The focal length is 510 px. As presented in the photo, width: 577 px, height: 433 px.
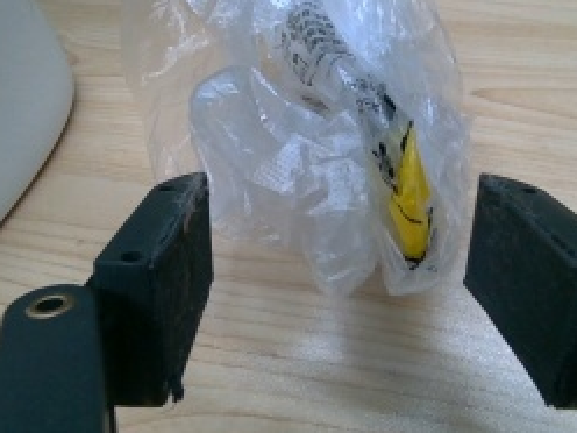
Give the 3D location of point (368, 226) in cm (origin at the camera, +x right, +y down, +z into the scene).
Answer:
(1.5, 0.2, 9.6)

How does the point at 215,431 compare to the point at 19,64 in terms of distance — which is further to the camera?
the point at 19,64

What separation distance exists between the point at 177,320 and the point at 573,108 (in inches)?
5.96

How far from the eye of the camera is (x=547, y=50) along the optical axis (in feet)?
0.60

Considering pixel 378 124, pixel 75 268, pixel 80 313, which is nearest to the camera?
pixel 80 313

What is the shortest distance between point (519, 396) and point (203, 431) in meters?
0.08

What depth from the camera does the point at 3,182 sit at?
17.8 cm

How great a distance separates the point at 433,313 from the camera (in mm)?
138

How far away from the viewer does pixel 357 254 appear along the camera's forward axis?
0.319 feet

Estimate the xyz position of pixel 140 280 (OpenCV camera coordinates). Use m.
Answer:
(-0.020, 0.009, 0.071)

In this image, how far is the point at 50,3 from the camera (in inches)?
10.22

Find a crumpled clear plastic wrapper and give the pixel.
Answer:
[308,138]

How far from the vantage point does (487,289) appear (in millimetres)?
96

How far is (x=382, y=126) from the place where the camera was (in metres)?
0.09

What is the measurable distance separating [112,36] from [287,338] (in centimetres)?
17.1

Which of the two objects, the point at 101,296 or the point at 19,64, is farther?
the point at 19,64

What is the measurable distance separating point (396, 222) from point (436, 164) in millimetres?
13

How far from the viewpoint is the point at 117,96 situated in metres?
0.21
